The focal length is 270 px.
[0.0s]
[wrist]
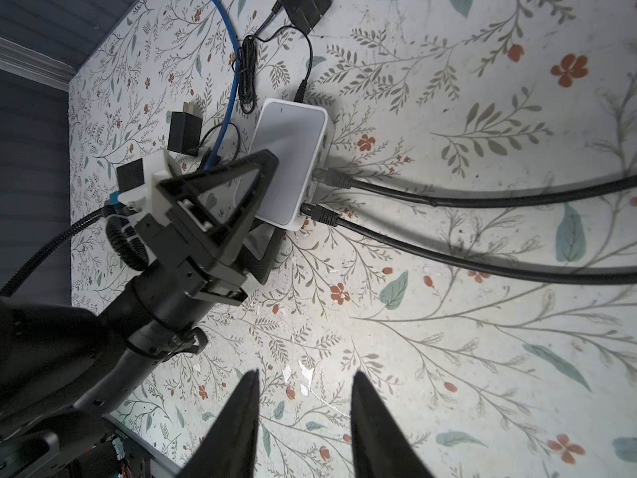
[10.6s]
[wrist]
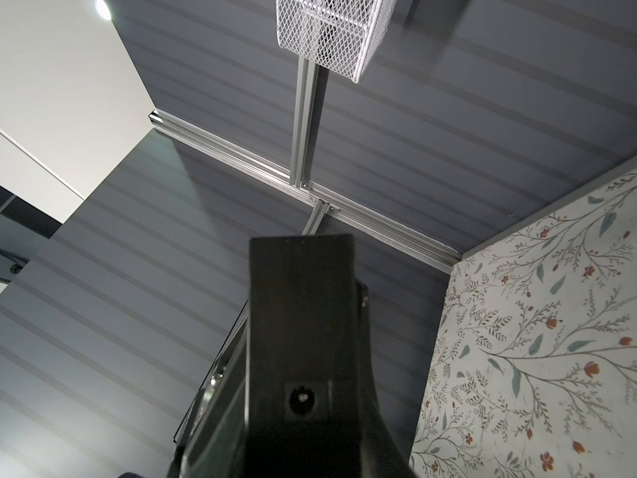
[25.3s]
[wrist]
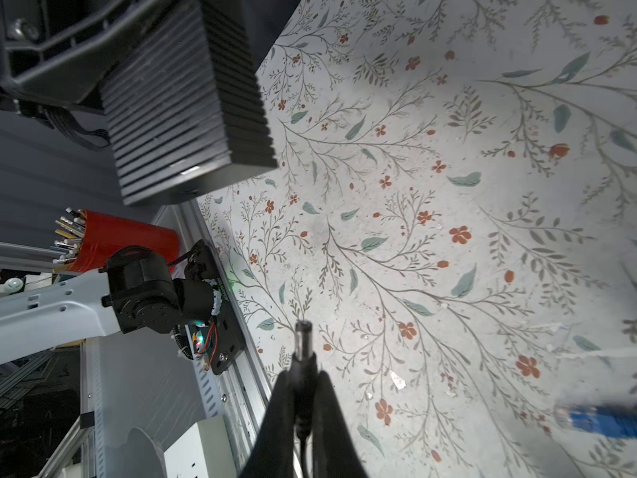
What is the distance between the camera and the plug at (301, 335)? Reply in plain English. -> Measured from the camera, the plug at (301, 335) is 0.082 m away.
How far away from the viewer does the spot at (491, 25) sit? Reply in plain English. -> In this image, the depth of the spot at (491, 25) is roughly 0.272 m.
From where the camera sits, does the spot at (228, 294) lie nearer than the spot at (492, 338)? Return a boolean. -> false
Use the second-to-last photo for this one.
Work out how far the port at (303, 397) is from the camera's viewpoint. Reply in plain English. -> The port at (303, 397) has a depth from the camera of 0.065 m.
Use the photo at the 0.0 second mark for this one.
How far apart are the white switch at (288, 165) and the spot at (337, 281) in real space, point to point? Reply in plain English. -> Measured point to point, the white switch at (288, 165) and the spot at (337, 281) are 0.110 m apart.
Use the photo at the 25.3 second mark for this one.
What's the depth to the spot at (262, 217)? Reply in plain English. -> Along the camera's viewing axis, the spot at (262, 217) is 0.408 m out.
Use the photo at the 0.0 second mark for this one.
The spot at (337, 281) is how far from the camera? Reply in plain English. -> The z-distance from the camera to the spot at (337, 281) is 0.248 m.
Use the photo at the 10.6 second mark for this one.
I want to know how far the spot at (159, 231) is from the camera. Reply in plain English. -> The z-distance from the camera to the spot at (159, 231) is 0.666 m.
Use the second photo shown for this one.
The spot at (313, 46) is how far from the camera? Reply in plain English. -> Along the camera's viewing axis, the spot at (313, 46) is 0.301 m out.
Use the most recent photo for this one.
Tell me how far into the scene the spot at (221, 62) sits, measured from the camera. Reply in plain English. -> The estimated depth of the spot at (221, 62) from the camera is 0.088 m.
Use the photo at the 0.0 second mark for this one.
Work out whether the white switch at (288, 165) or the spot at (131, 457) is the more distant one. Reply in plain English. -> Depth comparison of the white switch at (288, 165) and the spot at (131, 457): the farther is the spot at (131, 457).
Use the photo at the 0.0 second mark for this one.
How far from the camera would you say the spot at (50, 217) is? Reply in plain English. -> The z-distance from the camera to the spot at (50, 217) is 0.627 m.
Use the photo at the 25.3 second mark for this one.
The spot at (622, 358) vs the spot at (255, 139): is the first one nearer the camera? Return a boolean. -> false
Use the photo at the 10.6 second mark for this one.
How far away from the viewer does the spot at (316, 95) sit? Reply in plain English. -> The estimated depth of the spot at (316, 95) from the camera is 0.503 m.
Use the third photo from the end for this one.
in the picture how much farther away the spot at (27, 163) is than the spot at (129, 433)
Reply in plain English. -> How much farther the spot at (27, 163) is than the spot at (129, 433) from the camera: 0.126 m.
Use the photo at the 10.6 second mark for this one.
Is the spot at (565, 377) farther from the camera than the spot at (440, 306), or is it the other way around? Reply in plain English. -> Checking the spot at (565, 377) against the spot at (440, 306), the farther from the camera turns out to be the spot at (440, 306).
